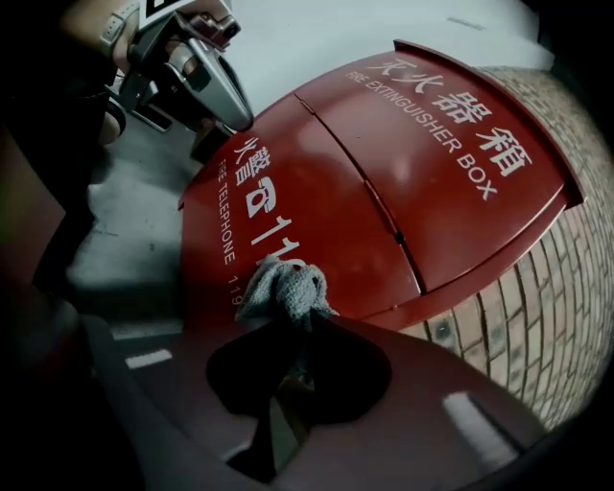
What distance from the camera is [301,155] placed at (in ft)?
0.456

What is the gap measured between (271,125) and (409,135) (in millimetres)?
179

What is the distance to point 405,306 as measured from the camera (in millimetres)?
79

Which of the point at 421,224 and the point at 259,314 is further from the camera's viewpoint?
the point at 259,314

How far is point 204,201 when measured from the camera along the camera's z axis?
21.6 centimetres

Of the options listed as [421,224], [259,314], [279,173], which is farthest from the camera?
[279,173]

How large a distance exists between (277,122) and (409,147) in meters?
0.174

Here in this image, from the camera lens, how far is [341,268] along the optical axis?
0.103 m

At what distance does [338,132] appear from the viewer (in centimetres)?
12.5

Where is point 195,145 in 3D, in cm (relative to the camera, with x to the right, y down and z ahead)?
(-36.6, -31.7, 36.0)

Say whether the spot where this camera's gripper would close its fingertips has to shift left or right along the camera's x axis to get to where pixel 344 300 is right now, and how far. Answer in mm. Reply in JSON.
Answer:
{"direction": "right", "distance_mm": 35}

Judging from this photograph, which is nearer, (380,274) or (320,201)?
(380,274)

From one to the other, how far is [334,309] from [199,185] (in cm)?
32.1

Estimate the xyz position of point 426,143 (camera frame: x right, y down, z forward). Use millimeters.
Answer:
(100, -80, 85)

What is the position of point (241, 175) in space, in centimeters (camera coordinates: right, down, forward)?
(-8.8, -8.9, 18.0)

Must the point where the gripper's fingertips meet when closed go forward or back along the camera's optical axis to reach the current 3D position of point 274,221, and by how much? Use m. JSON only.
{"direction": "forward", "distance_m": 0.032}

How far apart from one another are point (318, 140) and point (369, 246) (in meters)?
0.119

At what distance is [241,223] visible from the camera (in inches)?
6.31

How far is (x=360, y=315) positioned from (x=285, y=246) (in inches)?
3.23

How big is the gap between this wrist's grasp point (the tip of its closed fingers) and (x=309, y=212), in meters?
0.080

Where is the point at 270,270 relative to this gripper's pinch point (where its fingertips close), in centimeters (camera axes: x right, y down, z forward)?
(-2.2, -2.9, 0.6)

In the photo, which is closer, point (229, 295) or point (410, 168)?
point (410, 168)

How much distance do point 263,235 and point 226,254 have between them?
61mm

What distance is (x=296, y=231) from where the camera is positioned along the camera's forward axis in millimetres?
125

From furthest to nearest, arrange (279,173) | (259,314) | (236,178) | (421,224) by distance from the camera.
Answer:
(236,178) > (279,173) > (259,314) > (421,224)

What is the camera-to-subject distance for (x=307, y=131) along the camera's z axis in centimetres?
14.3

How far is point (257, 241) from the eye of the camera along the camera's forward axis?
144 millimetres
